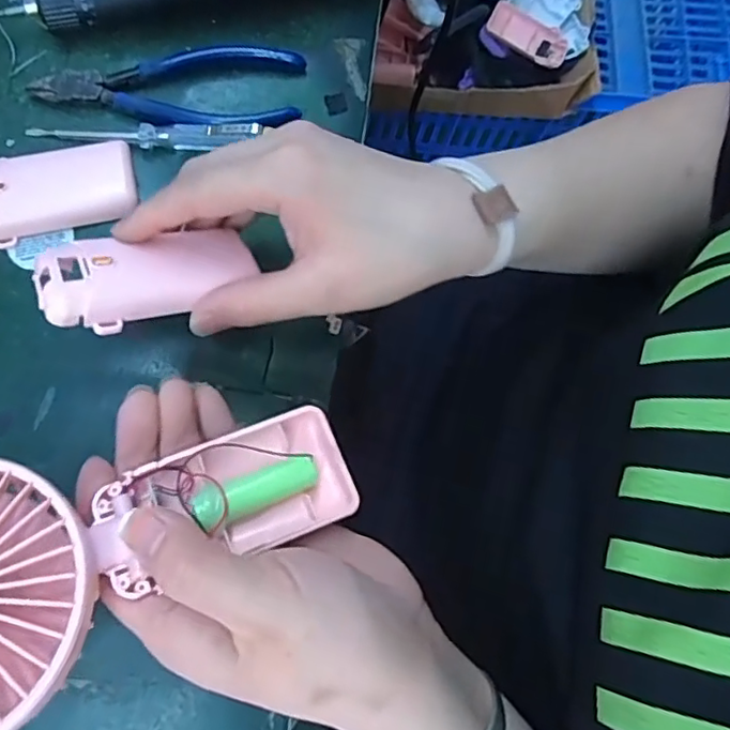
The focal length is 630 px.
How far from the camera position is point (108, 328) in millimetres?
247

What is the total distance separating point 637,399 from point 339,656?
147mm

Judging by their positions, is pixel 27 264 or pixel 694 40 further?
pixel 694 40

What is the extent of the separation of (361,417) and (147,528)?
7.47 inches

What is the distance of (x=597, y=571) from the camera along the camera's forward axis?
10.02 inches

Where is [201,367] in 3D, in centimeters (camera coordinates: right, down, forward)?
(-8.3, 0.1, 31.1)

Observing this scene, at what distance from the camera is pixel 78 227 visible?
31.4cm

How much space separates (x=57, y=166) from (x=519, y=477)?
0.308m

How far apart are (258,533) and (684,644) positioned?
145 millimetres

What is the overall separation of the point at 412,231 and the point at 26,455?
0.214m

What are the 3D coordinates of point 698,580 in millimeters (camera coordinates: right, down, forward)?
(105, 68, 224)

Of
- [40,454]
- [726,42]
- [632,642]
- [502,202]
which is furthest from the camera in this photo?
[726,42]

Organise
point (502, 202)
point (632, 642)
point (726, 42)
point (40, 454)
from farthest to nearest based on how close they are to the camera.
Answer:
1. point (726, 42)
2. point (40, 454)
3. point (502, 202)
4. point (632, 642)

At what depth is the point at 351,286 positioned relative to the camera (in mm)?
257

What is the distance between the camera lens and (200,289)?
0.264 m

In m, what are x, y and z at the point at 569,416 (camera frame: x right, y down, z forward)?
(0.096, 0.023, 0.320)

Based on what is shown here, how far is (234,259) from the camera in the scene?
0.904 ft

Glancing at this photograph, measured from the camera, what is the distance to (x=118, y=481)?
23.4cm

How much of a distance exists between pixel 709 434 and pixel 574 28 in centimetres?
64.8

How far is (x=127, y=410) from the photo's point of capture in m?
0.230

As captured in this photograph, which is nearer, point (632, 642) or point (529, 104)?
point (632, 642)

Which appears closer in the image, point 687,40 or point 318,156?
point 318,156

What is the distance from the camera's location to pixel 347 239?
0.804 feet
